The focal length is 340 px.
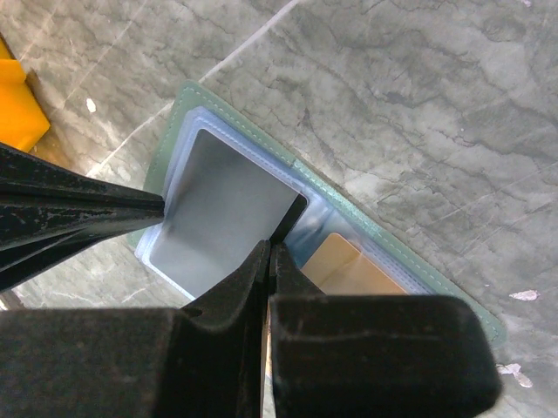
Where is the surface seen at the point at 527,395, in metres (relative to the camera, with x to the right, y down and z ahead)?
(0.090, 0.071, 0.126)

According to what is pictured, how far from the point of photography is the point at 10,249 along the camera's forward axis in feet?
0.394

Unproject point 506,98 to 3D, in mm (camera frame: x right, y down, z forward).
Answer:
(66, -32, 101)

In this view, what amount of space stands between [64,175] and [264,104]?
7.7 centimetres

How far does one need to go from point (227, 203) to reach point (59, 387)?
0.409 ft

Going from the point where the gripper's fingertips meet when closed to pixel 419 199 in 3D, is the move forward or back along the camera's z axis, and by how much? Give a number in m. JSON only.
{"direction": "back", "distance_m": 0.028}

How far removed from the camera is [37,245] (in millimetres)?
124

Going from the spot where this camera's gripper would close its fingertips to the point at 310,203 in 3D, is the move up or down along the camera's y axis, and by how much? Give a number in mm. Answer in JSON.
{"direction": "up", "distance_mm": 18}

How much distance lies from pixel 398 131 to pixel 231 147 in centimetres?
6.8

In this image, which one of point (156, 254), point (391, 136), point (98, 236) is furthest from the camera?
point (156, 254)

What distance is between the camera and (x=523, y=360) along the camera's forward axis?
123mm

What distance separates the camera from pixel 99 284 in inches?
9.19

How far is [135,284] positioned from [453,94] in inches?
7.91

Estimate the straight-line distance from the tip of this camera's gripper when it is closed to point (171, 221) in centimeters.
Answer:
5.9

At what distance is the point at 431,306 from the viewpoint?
0.111 ft

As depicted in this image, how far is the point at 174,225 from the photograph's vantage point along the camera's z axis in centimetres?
17.1

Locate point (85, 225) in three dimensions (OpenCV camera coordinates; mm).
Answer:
(-73, 7, 124)

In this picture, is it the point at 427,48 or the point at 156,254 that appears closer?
the point at 427,48

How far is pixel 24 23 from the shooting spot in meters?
0.185

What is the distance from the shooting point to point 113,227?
0.143 m

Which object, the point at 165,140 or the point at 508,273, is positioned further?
the point at 165,140

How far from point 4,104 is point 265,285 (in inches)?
7.24

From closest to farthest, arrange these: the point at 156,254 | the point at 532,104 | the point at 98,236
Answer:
the point at 532,104 → the point at 98,236 → the point at 156,254

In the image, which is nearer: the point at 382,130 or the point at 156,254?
the point at 382,130

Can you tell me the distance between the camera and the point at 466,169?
11.2 cm

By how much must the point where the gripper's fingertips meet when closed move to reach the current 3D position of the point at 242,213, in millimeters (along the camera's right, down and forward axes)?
(-16, -14, 2)
